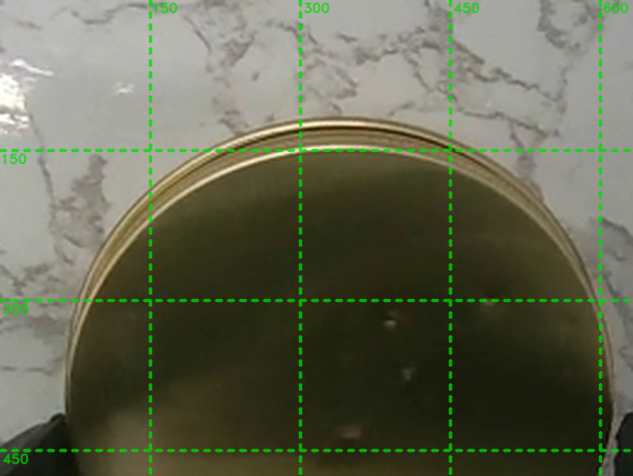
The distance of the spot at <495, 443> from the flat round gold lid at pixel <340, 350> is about three centimetres.
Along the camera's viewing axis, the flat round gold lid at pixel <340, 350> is thirteen centimetres out.
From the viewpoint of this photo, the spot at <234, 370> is fourteen centimetres away.
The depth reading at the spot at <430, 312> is thirteen centimetres.
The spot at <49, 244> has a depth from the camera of fourteen centimetres.
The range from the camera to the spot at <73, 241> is fourteen centimetres.
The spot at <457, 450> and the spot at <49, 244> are seven centimetres apart.
